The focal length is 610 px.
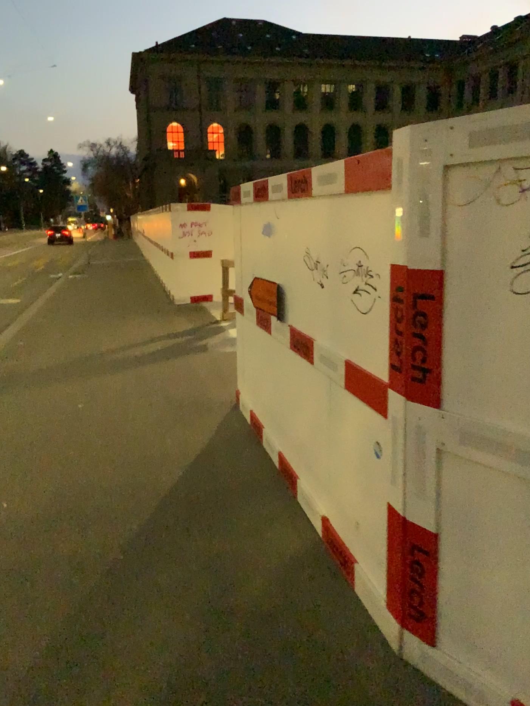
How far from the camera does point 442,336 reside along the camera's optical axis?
85.8 inches

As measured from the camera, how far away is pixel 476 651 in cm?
226

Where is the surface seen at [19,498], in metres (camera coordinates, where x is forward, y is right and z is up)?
(4.09, -1.64, -0.97)

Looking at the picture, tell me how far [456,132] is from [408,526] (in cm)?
148

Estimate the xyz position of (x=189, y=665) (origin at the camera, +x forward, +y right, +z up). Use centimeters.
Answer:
(255, -31, -130)

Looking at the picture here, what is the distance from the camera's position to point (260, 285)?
15.1 feet

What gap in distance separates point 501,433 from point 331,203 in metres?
1.51

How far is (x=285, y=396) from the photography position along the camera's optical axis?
4143 mm

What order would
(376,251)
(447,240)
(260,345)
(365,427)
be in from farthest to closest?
1. (260,345)
2. (365,427)
3. (376,251)
4. (447,240)

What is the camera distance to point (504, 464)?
2018 mm

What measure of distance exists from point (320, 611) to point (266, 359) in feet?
6.91

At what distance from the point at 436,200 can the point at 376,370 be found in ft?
2.72

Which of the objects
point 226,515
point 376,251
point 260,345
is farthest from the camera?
point 260,345

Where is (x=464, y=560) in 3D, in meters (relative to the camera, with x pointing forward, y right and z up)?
(2.25, 0.74, -0.76)

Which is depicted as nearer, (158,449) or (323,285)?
(323,285)

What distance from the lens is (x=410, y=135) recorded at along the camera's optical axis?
6.91 ft

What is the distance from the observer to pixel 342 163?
2.68 m

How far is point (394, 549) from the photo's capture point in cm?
250

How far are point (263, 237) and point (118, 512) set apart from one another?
214 centimetres

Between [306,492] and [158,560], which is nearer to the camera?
[158,560]

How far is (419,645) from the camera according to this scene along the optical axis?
2.49 meters

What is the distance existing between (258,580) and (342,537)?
0.49m

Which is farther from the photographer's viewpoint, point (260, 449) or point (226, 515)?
point (260, 449)
